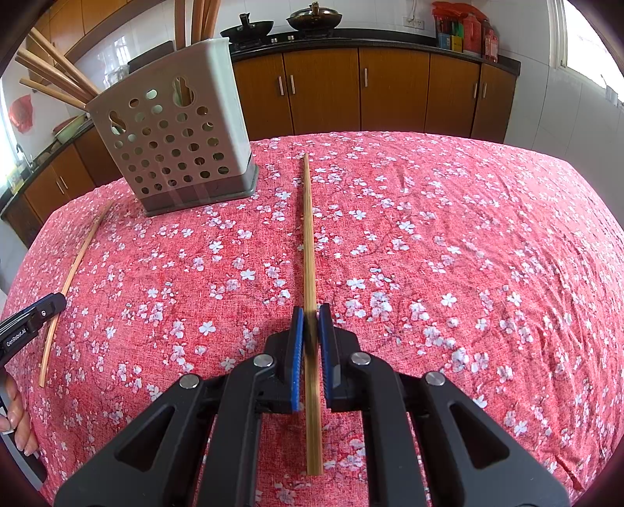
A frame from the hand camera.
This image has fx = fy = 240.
Can you see whether the spot at (x=408, y=307) or the spot at (x=341, y=392) is farther from the camera? Return JSON.
Answer: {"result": "spot at (x=408, y=307)"}
Looking at this photo, what's the depth of the spot at (x=493, y=174), in cm? Return JSON.
Answer: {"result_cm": 22}
How far from the camera would you say the spot at (x=156, y=365) is, in cm? Return JSON.
Answer: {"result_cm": 11}
is the spot at (x=386, y=156) further away than 40cm from cam
Return JSON.
Answer: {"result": false}
Under 10cm from the camera, the spot at (x=279, y=392)? Return JSON.
Answer: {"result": true}
Is the spot at (x=256, y=154) more than 35cm from where the picture was taken? Return JSON.
Answer: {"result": false}
Kindly provide the distance between the spot at (x=386, y=156) and the spot at (x=408, y=307). Use cm. Return JSON.
Answer: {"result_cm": 18}
How far is the spot at (x=279, y=392) away from the spot at (x=256, y=154), in cm? Return JSON.
Answer: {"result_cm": 27}
